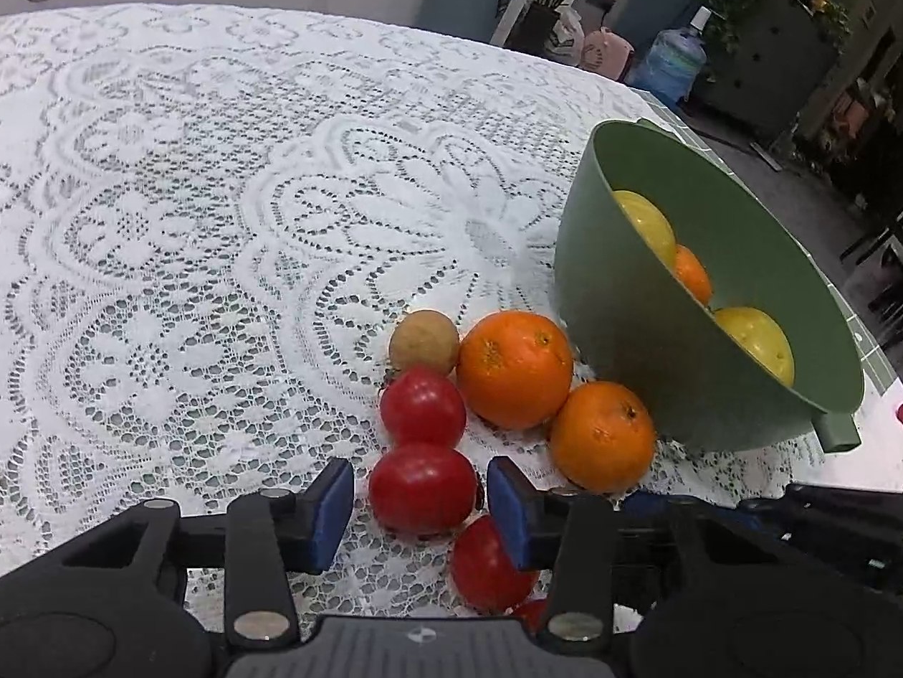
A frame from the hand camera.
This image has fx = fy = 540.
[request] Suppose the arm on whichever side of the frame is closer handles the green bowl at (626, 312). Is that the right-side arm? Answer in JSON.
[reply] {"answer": "yes"}
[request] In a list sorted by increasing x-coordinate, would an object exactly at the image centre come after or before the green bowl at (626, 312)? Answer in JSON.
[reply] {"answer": "before"}
